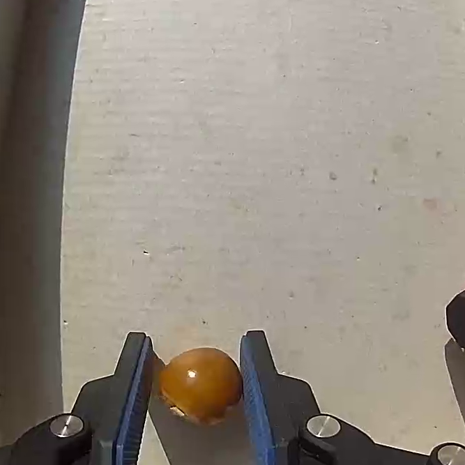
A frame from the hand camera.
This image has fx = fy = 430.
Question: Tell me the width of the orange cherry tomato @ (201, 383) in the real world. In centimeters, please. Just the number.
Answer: 2.3

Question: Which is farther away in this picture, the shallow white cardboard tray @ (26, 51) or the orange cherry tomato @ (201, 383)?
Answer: shallow white cardboard tray

